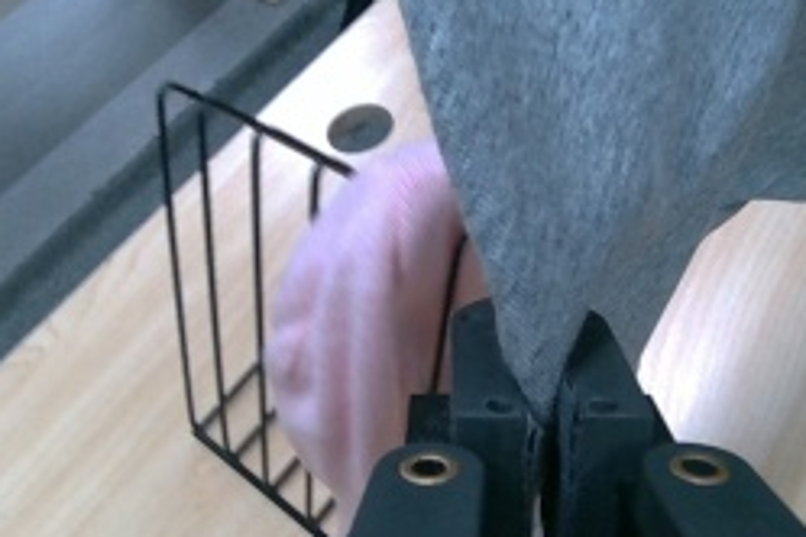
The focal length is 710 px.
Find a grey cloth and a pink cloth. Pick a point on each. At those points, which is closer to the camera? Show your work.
Grey cloth: at (639, 108), depth ≈ 8.7 cm
Pink cloth: at (370, 318), depth ≈ 20.3 cm
Depths: 8.7 < 20.3
Closer to the camera: grey cloth
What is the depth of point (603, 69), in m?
0.084
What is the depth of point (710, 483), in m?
0.070
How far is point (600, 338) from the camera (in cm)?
10.1
